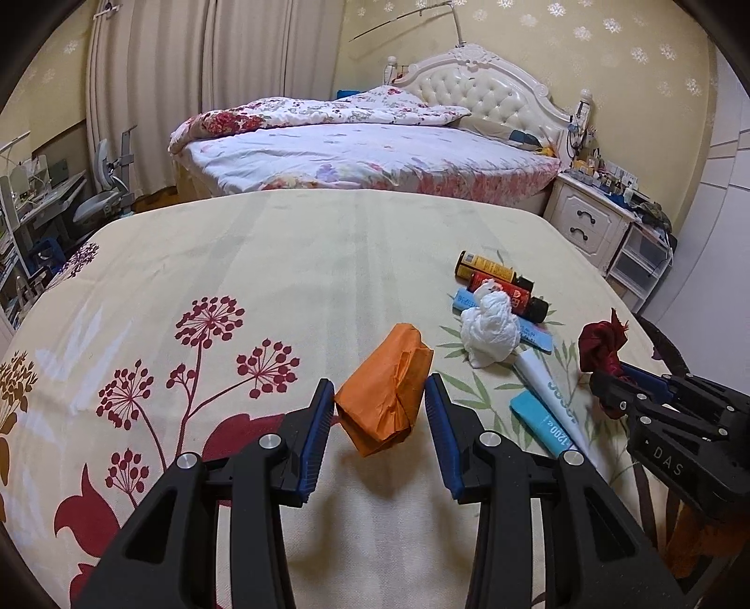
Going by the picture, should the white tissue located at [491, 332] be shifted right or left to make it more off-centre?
Right.
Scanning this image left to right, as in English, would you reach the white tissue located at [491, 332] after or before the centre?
After.
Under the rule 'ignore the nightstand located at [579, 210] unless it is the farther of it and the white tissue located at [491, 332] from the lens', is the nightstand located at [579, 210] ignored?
No.
